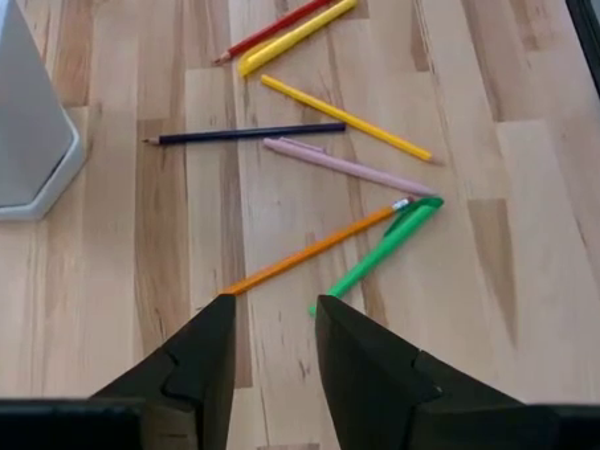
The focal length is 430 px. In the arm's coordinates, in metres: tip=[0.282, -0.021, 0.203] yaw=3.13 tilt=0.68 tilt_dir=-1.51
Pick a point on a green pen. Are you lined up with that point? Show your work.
Green pen: at (416, 213)
Going straight down, the gripper lands at: (275, 363)
Error right in the picture ≈ 0.114 m
Error up in the picture ≈ 0.112 m
Picture right, in the arm's axes = (cos(yaw), sin(yaw)) = (cos(3.13), sin(3.13)) = (-1.000, 0.012)
Picture up, in the arm's axes = (-sin(yaw), cos(yaw)) = (-0.012, -1.000)
Move = error right × picture right + error up × picture up = 0.114 × (-1.000, 0.012) + 0.112 × (-0.012, -1.000) = (-0.115, -0.111) m
Goal = tip + move = (0.282, -0.021) + (-0.115, -0.111) = (0.167, -0.132) m
Length of the move = √((-0.115)² + (-0.111)²) = 0.160 m
Lined up (within 0.02 m)? 0.160 ≥ 0.02, so no
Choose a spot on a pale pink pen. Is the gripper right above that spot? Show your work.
Pale pink pen: at (292, 147)
Going straight down, the gripper lands at: (275, 363)
Error right in the picture ≈ 0.018 m
Error up in the picture ≈ 0.176 m
Picture right, in the arm's axes = (cos(yaw), sin(yaw)) = (cos(3.13), sin(3.13)) = (-1.000, 0.012)
Picture up, in the arm's axes = (-sin(yaw), cos(yaw)) = (-0.012, -1.000)
Move = error right × picture right + error up × picture up = 0.018 × (-1.000, 0.012) + 0.176 × (-0.012, -1.000) = (-0.020, -0.176) m
Goal = tip + move = (0.282, -0.021) + (-0.020, -0.176) = (0.262, -0.197) m
Length of the move = √((-0.020)² + (-0.176)²) = 0.177 m
Lined up (within 0.02 m)? 0.177 ≥ 0.02, so no
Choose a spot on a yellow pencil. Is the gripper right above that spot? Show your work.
Yellow pencil: at (272, 84)
Going straight down, the gripper lands at: (275, 363)
Error right in the picture ≈ 0.002 m
Error up in the picture ≈ 0.241 m
Picture right, in the arm's axes = (cos(yaw), sin(yaw)) = (cos(3.13), sin(3.13)) = (-1.000, 0.012)
Picture up, in the arm's axes = (-sin(yaw), cos(yaw)) = (-0.012, -1.000)
Move = error right × picture right + error up × picture up = 0.002 × (-1.000, 0.012) + 0.241 × (-0.012, -1.000) = (-0.005, -0.241) m
Goal = tip + move = (0.282, -0.021) + (-0.005, -0.241) = (0.277, -0.262) m
Length of the move = √((-0.005)² + (-0.241)²) = 0.241 m
Lined up (within 0.02 m)? 0.241 ≥ 0.02, so no
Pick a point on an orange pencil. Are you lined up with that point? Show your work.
Orange pencil: at (315, 249)
Going straight down, the gripper lands at: (275, 363)
Error right in the picture ≈ 0.034 m
Error up in the picture ≈ 0.086 m
Picture right, in the arm's axes = (cos(yaw), sin(yaw)) = (cos(3.13), sin(3.13)) = (-1.000, 0.012)
Picture up, in the arm's axes = (-sin(yaw), cos(yaw)) = (-0.012, -1.000)
Move = error right × picture right + error up × picture up = 0.034 × (-1.000, 0.012) + 0.086 × (-0.012, -1.000) = (-0.035, -0.086) m
Goal = tip + move = (0.282, -0.021) + (-0.035, -0.086) = (0.247, -0.107) m
Length of the move = √((-0.035)² + (-0.086)²) = 0.093 m
Lined up (within 0.02 m)? 0.093 ≥ 0.02, so no
